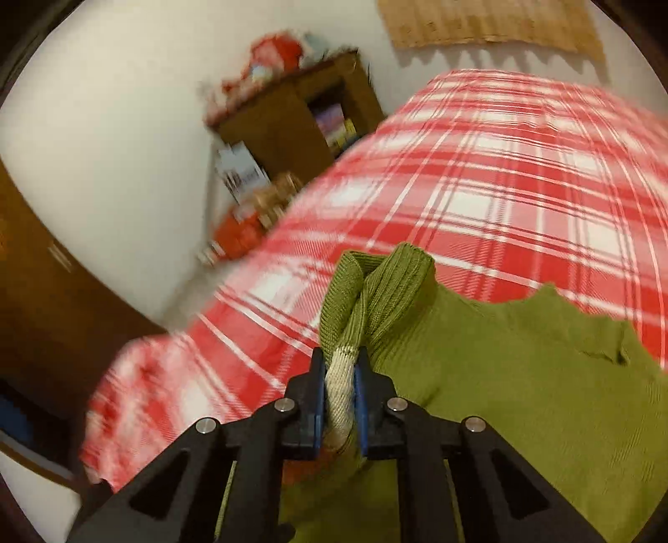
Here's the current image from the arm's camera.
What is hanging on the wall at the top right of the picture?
A piece of tan fabric

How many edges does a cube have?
Twelve

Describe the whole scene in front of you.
A dark two-fingered gripper is holding part of a green knitted garment over a bed with a red and white plaid cover. Behind the bed, a small brown cabinet with assorted items on top stands near a pale wall. A brown wooden surface is visible at the left, and a piece of tan fabric hangs at the top.

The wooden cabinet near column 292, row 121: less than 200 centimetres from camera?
Yes

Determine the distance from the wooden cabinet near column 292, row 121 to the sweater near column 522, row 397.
152 centimetres

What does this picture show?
A gripper pinches a green knitted garment lying on a bed with a red and white plaid cover.

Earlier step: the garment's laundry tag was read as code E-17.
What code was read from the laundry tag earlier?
E-17

